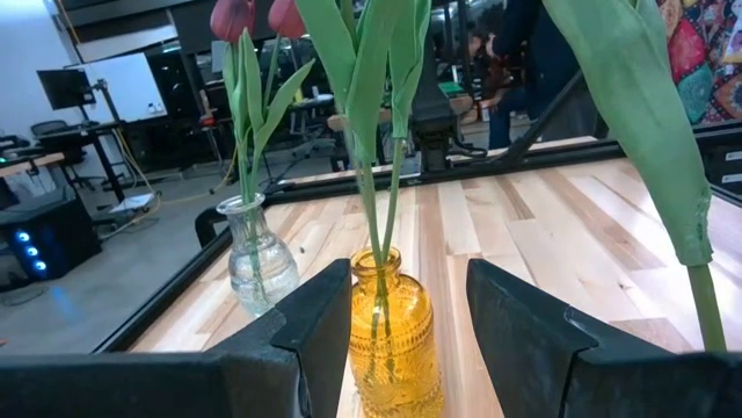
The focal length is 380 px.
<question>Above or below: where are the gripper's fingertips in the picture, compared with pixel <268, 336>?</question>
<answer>Above.</answer>
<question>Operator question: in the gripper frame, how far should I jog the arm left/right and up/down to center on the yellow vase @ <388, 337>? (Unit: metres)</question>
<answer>0.002 m left / 0.096 m down.</answer>
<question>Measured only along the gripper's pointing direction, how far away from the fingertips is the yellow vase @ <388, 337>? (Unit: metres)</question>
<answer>0.095 m forward.</answer>
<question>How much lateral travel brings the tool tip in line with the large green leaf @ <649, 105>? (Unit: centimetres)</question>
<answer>5.9 cm right.</answer>
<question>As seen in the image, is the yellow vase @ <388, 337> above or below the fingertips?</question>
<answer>Below.</answer>
